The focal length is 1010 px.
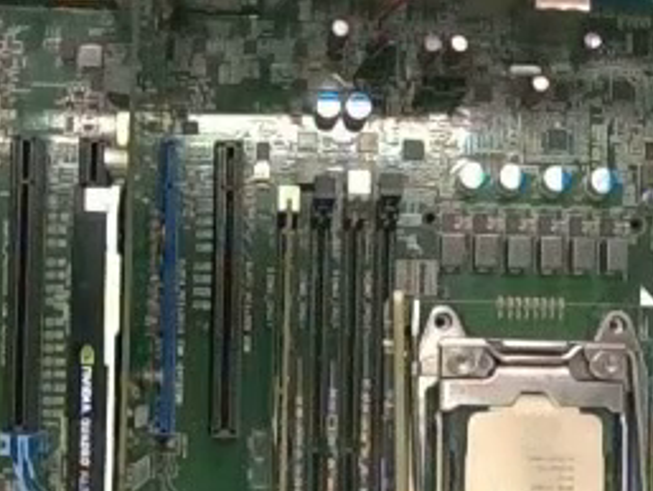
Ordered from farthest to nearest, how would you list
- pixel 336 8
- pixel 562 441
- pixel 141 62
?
pixel 336 8
pixel 562 441
pixel 141 62

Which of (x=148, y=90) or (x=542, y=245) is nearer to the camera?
(x=148, y=90)

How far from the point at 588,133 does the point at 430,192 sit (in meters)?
0.055

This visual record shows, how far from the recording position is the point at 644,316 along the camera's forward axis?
1.049 ft

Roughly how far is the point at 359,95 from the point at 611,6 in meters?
0.089

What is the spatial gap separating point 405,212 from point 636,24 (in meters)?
0.098

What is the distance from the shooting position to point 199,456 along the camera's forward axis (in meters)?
0.307

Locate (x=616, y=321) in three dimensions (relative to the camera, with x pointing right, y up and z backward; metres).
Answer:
(0.093, -0.025, -0.319)

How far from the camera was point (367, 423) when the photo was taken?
0.309 m

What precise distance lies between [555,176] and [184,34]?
12.4 cm

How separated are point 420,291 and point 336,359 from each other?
34mm

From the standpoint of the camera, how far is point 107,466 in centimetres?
23.7

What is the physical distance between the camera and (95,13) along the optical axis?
0.324m

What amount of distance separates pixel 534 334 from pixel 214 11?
143mm

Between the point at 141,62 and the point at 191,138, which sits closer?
the point at 141,62

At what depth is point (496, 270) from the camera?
0.319 meters

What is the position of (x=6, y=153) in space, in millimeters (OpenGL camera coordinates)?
(-99, 28, -316)

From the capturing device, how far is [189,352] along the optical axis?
31.1 cm

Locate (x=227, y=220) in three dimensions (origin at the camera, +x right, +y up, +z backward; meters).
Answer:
(-0.030, 0.007, -0.311)

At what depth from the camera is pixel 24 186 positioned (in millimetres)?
307

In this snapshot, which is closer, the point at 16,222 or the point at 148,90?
the point at 148,90

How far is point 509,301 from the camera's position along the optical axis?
0.318m

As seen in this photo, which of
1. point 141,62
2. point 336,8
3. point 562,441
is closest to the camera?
point 141,62
